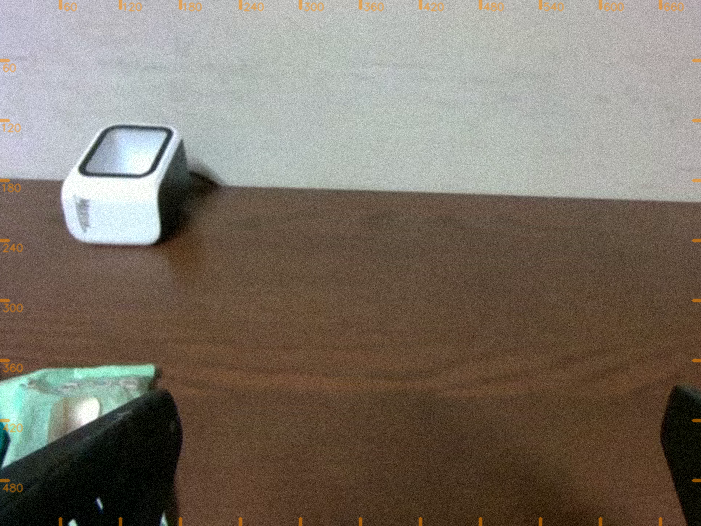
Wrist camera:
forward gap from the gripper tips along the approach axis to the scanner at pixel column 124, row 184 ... 34 cm.
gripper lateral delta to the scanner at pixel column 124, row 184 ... 26 cm to the left.
